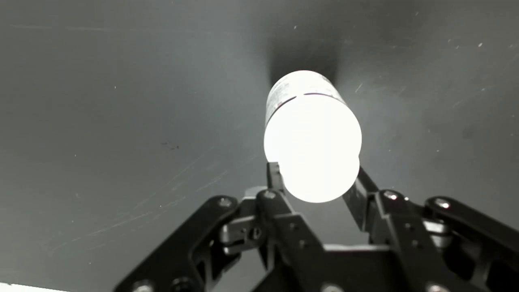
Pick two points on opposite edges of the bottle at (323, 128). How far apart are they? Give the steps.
Real span ≈ 4.7 cm
Edges: (272, 161), (351, 111)
Apparent span = √((351 − 272)² + (161 − 111)²) = 93 px
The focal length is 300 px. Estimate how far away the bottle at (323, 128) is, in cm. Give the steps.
Depth = focal length × real span ÷ apparent span = 300 × 4.7 ÷ 93 = 15.2 cm
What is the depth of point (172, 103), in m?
0.288
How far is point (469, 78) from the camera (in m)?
0.233
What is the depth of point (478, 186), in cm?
27.4
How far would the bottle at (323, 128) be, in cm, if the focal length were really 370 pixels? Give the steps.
Depth = focal length × real span ÷ apparent span = 370 × 4.7 ÷ 93 = 18.7 cm
